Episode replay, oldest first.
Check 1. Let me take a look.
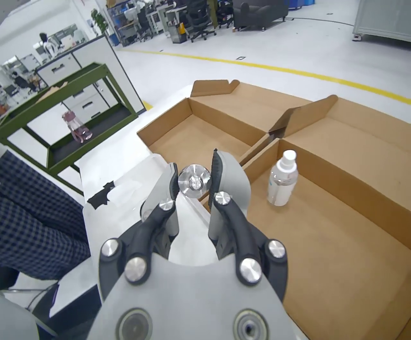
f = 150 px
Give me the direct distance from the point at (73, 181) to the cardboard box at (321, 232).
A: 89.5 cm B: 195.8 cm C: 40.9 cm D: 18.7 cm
B: 195.8 cm
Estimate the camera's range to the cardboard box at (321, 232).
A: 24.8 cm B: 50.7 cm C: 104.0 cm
A: 24.8 cm
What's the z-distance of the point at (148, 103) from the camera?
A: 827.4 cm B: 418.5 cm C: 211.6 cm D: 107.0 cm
C: 211.6 cm
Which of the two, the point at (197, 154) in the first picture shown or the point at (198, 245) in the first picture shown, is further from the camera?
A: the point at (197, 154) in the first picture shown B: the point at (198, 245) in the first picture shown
A: the point at (197, 154) in the first picture shown
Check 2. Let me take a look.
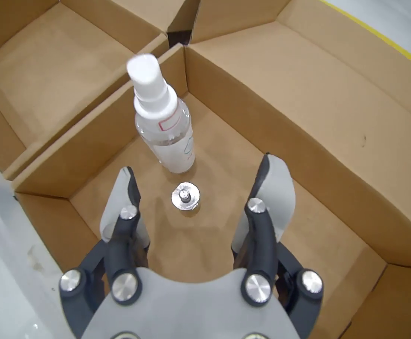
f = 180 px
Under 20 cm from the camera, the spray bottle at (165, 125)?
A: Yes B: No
A: Yes
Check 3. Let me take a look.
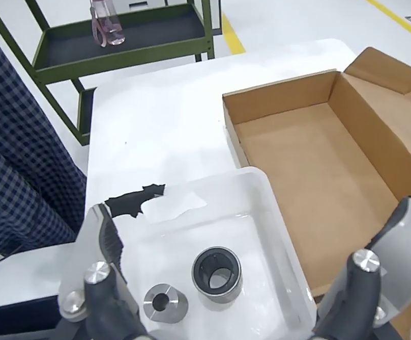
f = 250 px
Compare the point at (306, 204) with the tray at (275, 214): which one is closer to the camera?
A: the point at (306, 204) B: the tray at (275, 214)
B: the tray at (275, 214)
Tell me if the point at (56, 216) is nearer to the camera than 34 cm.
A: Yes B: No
B: No
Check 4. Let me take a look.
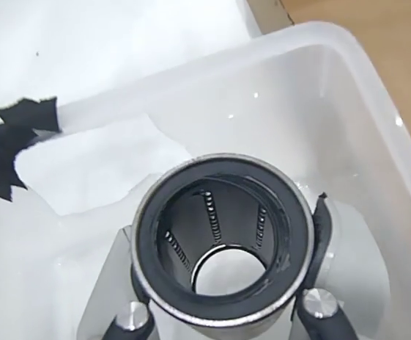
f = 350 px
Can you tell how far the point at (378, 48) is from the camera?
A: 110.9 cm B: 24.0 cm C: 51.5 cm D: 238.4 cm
B: 24.0 cm
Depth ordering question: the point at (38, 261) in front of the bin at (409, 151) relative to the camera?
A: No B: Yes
A: No
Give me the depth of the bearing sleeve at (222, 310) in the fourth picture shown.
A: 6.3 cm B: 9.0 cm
B: 9.0 cm
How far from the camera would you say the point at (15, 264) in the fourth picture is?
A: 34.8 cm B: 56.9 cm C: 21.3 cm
C: 21.3 cm
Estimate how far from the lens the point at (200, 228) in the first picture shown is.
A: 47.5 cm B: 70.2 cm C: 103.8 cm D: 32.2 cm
D: 32.2 cm
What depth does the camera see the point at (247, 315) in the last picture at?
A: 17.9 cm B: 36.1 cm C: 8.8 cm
C: 8.8 cm
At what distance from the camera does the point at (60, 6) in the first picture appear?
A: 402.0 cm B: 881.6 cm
A: 402.0 cm
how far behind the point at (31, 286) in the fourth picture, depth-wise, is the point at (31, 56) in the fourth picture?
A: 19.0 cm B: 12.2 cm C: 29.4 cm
B: 12.2 cm
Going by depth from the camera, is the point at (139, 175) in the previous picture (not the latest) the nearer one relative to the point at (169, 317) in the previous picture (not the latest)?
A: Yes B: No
B: No
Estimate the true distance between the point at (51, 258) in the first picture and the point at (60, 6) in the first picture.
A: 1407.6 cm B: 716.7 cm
B: 716.7 cm
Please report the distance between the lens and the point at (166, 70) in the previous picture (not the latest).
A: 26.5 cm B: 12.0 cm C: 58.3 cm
C: 58.3 cm
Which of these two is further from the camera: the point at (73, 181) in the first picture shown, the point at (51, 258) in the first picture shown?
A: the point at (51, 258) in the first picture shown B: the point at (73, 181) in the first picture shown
B: the point at (73, 181) in the first picture shown
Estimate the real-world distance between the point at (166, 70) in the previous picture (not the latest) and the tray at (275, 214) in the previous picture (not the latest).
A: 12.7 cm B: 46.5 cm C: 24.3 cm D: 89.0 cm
B: 46.5 cm
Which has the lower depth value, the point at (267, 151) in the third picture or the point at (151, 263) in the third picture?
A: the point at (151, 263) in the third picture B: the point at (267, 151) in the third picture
A: the point at (151, 263) in the third picture
